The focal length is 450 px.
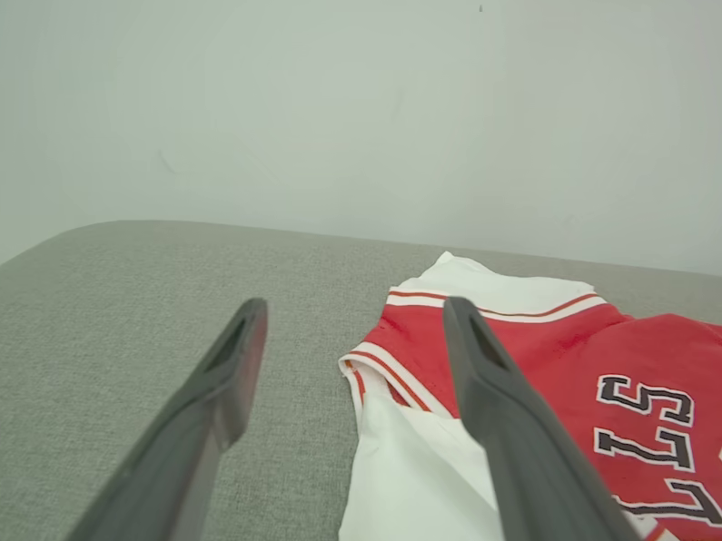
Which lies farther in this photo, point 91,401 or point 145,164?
point 145,164

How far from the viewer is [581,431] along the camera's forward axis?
21.0 centimetres

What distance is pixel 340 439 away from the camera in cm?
21.0

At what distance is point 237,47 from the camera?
0.53 metres

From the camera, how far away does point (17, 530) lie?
16.0 centimetres

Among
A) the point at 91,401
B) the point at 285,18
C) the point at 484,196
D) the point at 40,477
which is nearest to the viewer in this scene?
the point at 40,477

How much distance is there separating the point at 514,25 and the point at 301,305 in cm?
43.1

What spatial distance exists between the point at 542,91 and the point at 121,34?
51.2 centimetres

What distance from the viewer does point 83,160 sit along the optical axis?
58.6 cm

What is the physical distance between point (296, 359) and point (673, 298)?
339 mm

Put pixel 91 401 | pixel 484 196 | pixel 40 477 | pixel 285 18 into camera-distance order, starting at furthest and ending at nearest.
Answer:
pixel 484 196 > pixel 285 18 > pixel 91 401 > pixel 40 477

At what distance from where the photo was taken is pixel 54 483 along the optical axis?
0.587ft

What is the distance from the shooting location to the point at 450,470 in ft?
0.60

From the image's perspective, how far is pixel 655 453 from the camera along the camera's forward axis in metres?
0.21

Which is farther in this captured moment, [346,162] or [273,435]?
[346,162]

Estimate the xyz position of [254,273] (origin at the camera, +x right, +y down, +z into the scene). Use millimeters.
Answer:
(-85, 3, 349)

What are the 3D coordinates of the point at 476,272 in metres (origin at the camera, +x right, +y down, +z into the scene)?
(0.092, 0.002, 0.356)

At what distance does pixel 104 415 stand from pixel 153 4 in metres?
0.51

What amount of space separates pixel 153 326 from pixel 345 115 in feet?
1.25

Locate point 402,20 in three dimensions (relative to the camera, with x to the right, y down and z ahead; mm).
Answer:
(47, -288, 522)

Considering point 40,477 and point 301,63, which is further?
point 301,63

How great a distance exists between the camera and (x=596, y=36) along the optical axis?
20.50 inches

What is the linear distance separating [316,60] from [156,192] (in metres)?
0.28
